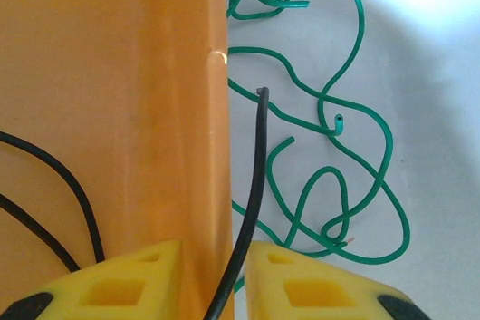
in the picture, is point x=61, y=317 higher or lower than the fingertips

Point x=61, y=317 is lower in the picture.

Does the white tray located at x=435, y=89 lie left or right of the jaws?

Looks like right.

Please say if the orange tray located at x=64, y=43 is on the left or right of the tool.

The answer is left.

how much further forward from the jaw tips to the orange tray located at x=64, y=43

Around 0.078 m forward.

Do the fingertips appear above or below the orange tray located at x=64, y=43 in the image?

In the image, the fingertips are below the orange tray located at x=64, y=43.

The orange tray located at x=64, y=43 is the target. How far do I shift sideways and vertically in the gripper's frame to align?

Move 0.062 m left and 0.039 m up.

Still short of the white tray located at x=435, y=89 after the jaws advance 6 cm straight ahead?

yes

